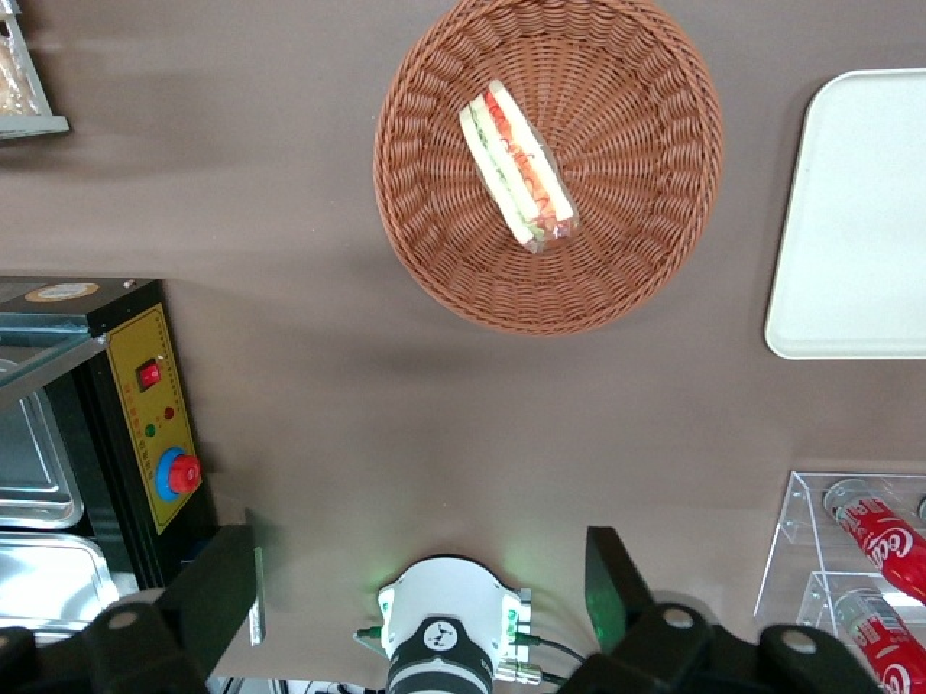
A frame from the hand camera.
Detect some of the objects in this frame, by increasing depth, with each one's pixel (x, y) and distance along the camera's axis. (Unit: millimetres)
plastic bread bag: [515, 164], 438 mm
brown wicker basket: [627, 107], 487 mm
red soda bottle: [899, 661], 534 mm
red soda bottle: [897, 551], 541 mm
white tray: [851, 276], 546 mm
black toaster oven: [104, 496], 558 mm
metal tray: [38, 489], 595 mm
metal tray: [52, 586], 634 mm
clear acrylic rack: [812, 561], 687 mm

